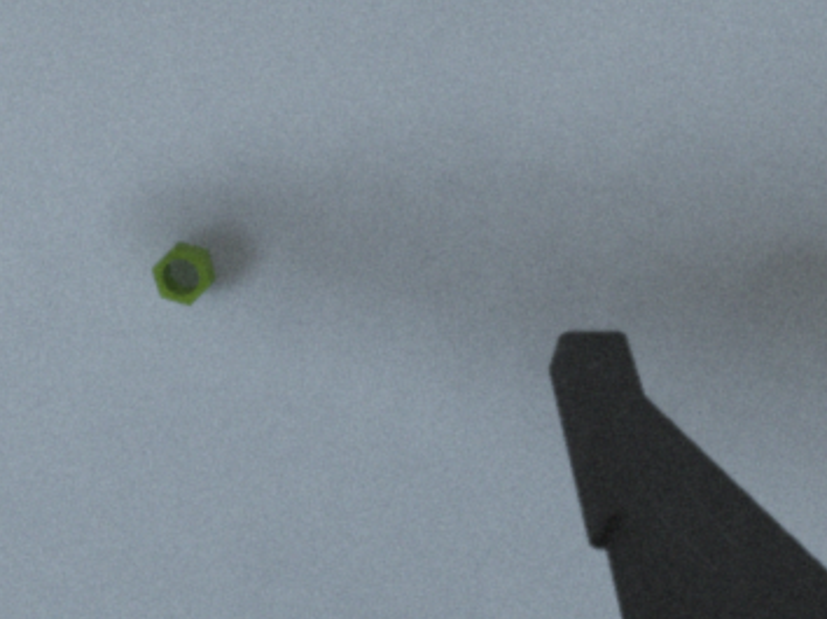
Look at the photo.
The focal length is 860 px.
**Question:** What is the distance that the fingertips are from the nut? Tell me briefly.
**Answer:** It's 27 millimeters.

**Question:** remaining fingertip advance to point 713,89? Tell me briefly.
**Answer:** About 36 millimeters along the axis.

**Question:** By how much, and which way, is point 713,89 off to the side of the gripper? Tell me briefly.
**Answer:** Estimate: 82 millimeters right.

